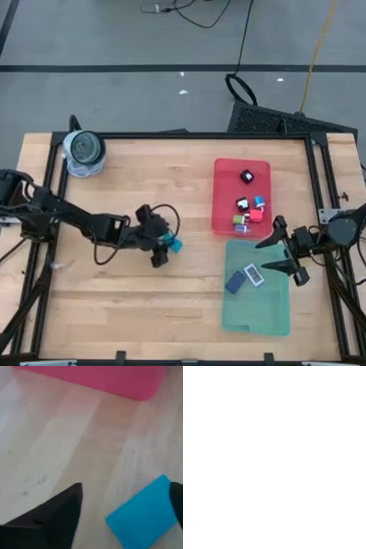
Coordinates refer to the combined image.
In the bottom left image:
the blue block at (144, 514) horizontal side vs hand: right
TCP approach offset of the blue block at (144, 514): 1.4 cm
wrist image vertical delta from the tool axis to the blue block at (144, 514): down: 3.2 cm
